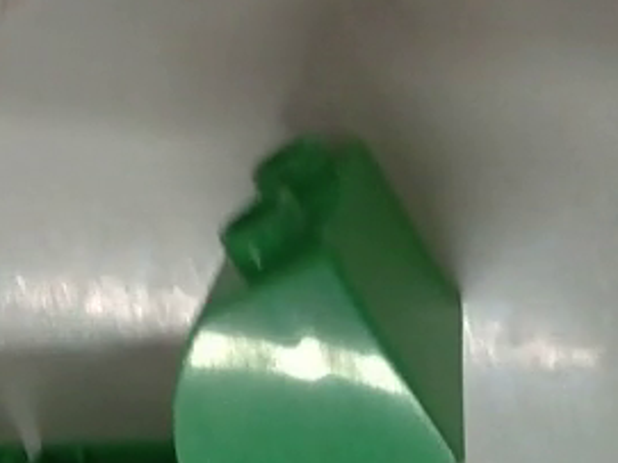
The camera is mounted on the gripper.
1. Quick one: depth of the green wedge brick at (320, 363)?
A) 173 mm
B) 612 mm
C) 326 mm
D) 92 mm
D) 92 mm
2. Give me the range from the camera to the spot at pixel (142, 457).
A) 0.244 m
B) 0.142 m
B) 0.142 m
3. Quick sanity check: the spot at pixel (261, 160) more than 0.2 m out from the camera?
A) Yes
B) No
B) No
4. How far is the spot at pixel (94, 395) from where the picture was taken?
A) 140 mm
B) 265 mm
A) 140 mm
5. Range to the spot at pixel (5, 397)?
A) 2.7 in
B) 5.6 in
B) 5.6 in
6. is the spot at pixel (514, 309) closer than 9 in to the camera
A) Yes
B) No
A) Yes
